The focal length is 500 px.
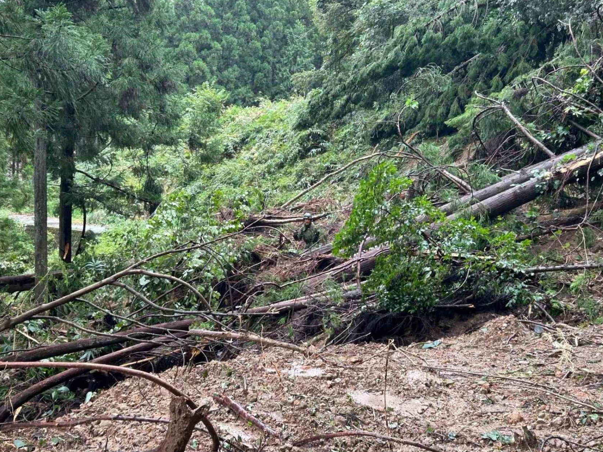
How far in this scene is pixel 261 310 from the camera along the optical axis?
4.64 metres

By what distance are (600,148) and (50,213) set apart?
17.4 metres

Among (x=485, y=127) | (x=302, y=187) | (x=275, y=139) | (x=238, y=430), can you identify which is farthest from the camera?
(x=275, y=139)

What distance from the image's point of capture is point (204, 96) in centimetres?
1640

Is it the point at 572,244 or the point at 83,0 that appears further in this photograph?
the point at 83,0

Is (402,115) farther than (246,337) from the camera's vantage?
Yes

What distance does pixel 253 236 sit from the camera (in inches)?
248

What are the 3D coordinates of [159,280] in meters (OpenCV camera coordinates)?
(-1.40, 0.54, 4.87)

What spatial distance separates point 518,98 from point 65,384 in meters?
6.27

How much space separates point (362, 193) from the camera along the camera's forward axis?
166 inches

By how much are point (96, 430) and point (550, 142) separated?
5.81 m

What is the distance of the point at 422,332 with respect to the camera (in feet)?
14.1

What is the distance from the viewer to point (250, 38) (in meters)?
27.5

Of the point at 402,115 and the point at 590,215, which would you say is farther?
the point at 402,115

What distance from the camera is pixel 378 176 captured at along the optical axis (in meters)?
4.17

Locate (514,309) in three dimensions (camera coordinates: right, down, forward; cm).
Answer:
(184, 73, 429)

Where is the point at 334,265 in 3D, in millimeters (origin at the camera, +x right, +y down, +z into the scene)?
(363, 439, 5454)

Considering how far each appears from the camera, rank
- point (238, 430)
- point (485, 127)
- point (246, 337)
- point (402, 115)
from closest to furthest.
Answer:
point (238, 430), point (246, 337), point (485, 127), point (402, 115)

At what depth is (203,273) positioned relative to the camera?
474 centimetres

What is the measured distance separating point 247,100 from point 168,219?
2189 centimetres

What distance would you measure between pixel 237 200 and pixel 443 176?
2.53 metres

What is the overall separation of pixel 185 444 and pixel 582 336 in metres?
2.98

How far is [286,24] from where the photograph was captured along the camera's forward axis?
28.3 m
